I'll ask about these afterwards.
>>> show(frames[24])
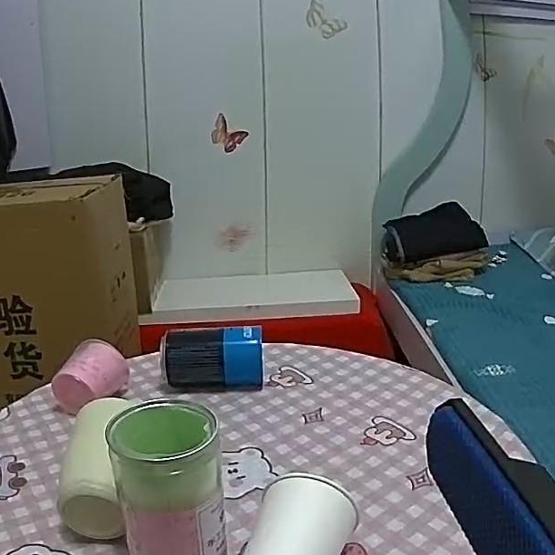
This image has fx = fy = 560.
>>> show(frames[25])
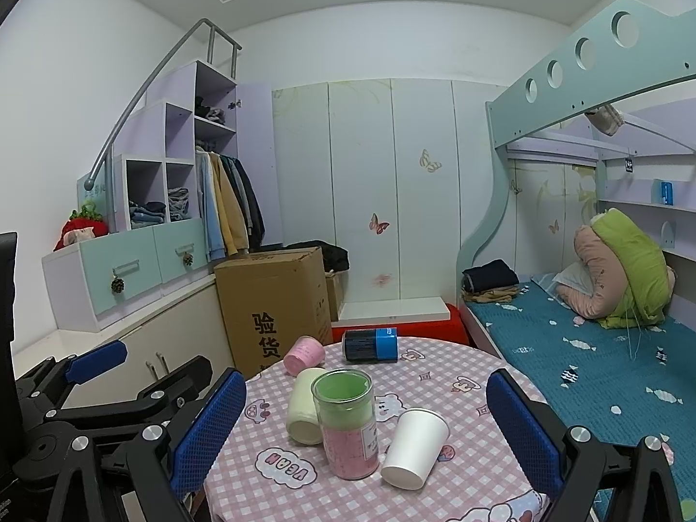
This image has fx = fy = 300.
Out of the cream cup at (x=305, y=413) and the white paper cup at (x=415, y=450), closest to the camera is the white paper cup.
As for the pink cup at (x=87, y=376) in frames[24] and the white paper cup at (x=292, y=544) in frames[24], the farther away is the pink cup.
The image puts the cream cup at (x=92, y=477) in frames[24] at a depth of 38.2cm.
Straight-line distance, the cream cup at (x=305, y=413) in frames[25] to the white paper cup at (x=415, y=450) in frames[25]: 15.5cm.
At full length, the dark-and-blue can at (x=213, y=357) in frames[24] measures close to 11.3cm.
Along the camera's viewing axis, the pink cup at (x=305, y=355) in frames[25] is 57.0cm out.
